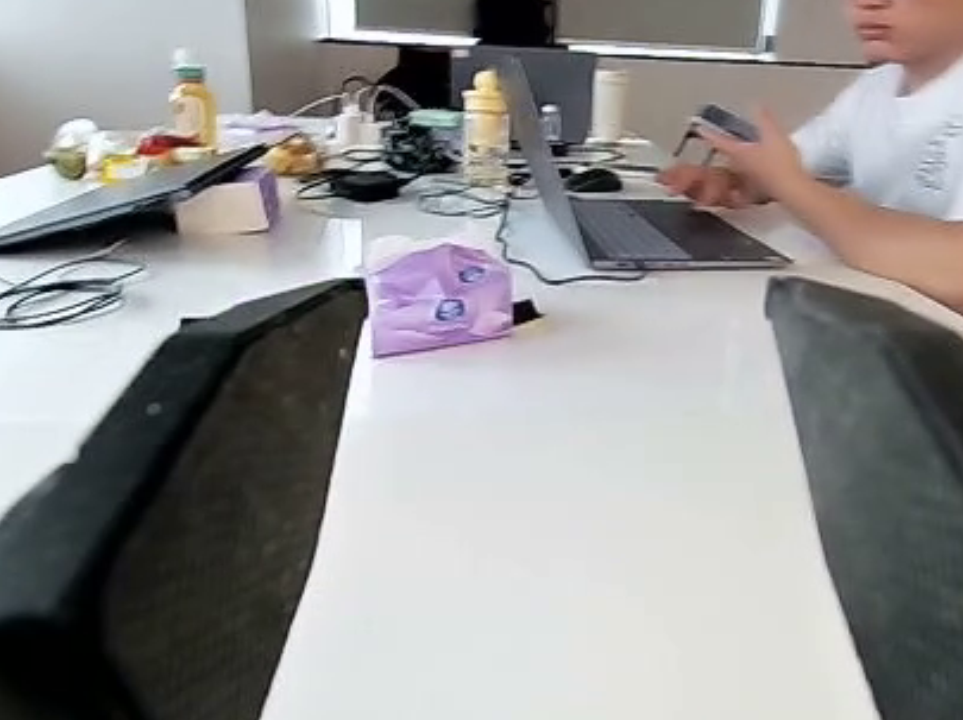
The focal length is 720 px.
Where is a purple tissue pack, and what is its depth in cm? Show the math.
Pixel: (445, 293)
Edges: (431, 244), (446, 346)
Size in pixels = √((446 − 431)² + (346 − 244)²) = 103 px
Real size ≈ 7.8 cm
Distance from the camera = focal length × real size ÷ size in pixels = 720 × 7.8 ÷ 103 = 54.5 cm
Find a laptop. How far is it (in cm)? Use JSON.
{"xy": [139, 198], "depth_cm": 71.1}
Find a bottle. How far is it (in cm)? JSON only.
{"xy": [191, 103], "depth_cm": 113.3}
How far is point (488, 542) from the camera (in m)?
0.341
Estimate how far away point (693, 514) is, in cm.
36.9
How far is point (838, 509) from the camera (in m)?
0.080
